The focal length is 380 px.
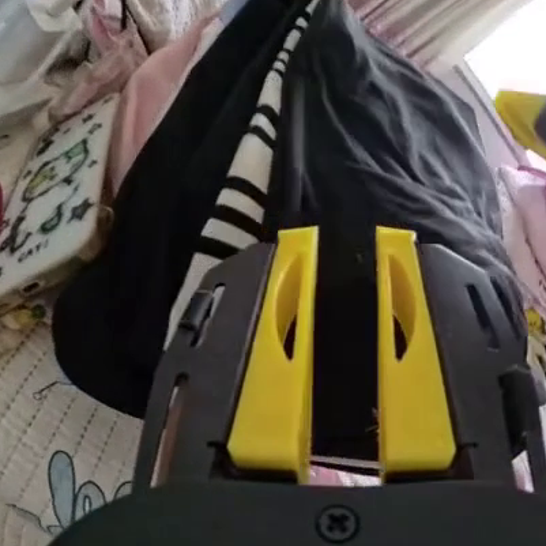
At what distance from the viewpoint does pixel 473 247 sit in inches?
9.70

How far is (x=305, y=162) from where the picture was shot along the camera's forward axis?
25.1cm

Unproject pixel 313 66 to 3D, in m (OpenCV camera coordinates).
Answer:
(0.031, -0.179, 0.301)

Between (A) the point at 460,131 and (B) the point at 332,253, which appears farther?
(A) the point at 460,131

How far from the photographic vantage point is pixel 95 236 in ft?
0.68

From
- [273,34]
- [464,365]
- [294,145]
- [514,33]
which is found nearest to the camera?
[464,365]

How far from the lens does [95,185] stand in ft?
0.75

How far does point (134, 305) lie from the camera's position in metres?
0.20

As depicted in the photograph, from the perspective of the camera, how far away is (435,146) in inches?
13.87

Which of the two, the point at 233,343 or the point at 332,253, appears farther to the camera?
the point at 332,253

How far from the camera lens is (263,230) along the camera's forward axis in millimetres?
221

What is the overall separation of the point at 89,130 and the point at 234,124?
5.50 inches

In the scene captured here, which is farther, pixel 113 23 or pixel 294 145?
pixel 113 23

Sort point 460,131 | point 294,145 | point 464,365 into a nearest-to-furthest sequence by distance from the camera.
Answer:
point 464,365 < point 294,145 < point 460,131

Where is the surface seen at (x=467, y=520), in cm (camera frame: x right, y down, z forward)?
(2.7, 3.8, 4.6)

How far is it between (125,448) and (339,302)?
18.4 cm

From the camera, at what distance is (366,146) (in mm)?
286

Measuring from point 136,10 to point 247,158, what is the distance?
1.090 feet

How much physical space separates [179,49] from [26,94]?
0.18 metres

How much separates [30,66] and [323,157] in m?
0.27

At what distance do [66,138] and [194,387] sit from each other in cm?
31.8

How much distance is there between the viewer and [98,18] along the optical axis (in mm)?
323

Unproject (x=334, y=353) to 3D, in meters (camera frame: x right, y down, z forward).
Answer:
(0.032, 0.044, 0.205)
